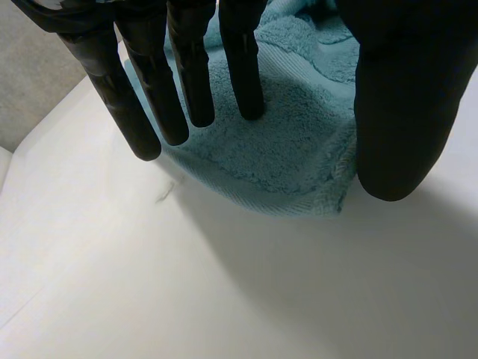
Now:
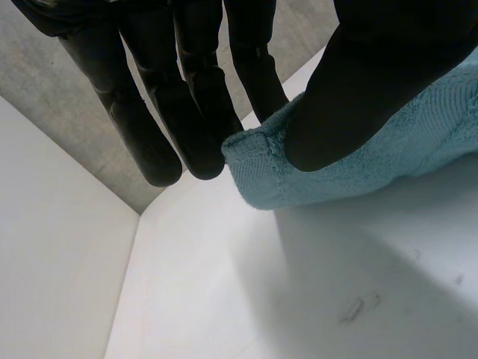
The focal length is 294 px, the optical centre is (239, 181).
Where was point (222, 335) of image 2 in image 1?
[73, 237]
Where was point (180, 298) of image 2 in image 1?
[43, 218]
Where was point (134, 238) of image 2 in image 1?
[5, 177]
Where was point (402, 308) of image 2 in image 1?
[196, 182]
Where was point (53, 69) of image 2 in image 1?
out of view
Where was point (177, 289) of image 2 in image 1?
[41, 211]
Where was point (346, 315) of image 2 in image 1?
[160, 196]
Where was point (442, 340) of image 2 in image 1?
[211, 197]
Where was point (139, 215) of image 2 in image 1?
[12, 153]
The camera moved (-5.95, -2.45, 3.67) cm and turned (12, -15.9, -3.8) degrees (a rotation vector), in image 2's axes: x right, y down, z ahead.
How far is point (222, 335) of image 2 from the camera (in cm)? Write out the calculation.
Match in image 1: (73, 237)
Lens distortion: small
Without the rotation = (73, 237) rotated by (-12, 15.9, 3.8) degrees = (157, 286)
Shift in x = 157 − 222 = -65 px
Pixels from centre = 157 − 239 = -82 px
Depth = (focal length × move right − pixels from centre × move ahead) / shift = (294 × (-5.95) − (-82) × 3.67) / (-65) = (-1749.3 − (-300.94)) / (-65) = -1448.36 / (-65) = 22.3 cm
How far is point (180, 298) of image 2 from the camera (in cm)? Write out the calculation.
Match in image 1: (43, 218)
Lens distortion: small
Without the rotation = (43, 218) rotated by (-12, 15.9, 3.8) degrees = (136, 265)
Shift in x = 136 − 180 = -44 px
Pixels from centre = 136 − 239 = -103 px
Depth = (focal length × move right − pixels from centre × move ahead) / shift = (294 × (-5.95) − (-103) × 3.67) / (-44) = (-1749.3 − (-378.01)) / (-44) = -1371.29 / (-44) = 31.2 cm
